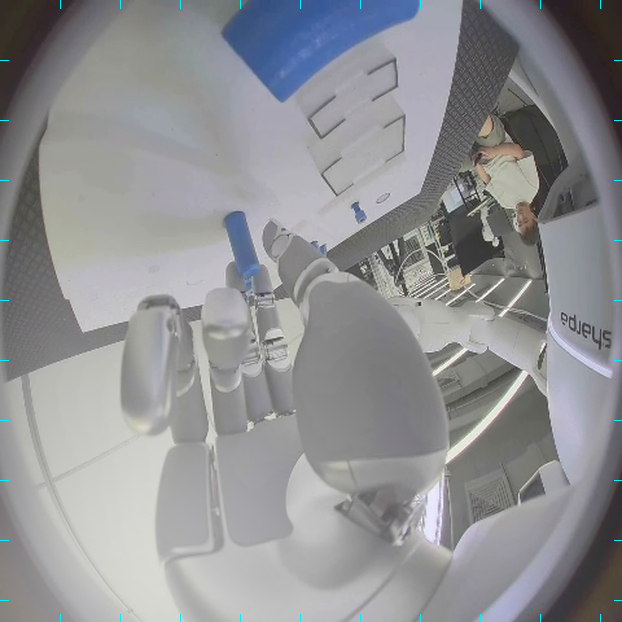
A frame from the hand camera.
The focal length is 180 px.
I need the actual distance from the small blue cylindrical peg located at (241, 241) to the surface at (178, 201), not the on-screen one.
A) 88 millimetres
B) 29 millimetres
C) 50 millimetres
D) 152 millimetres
C
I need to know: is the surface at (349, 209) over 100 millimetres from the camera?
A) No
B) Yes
B
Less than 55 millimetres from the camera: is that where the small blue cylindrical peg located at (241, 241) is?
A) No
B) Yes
A
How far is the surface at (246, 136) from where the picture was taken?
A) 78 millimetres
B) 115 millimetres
A
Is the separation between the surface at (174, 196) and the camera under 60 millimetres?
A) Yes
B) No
B
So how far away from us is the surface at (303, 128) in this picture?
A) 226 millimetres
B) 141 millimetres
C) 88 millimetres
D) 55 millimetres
C
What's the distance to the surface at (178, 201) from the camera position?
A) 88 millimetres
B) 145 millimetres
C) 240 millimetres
A
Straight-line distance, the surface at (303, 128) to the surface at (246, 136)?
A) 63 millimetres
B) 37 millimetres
B
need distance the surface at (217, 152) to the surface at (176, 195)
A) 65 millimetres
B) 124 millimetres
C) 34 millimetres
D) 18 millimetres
C
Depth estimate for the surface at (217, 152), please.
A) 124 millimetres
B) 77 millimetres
B
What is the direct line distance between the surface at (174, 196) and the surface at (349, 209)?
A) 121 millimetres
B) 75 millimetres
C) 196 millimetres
C
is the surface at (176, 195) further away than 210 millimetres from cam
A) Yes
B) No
B
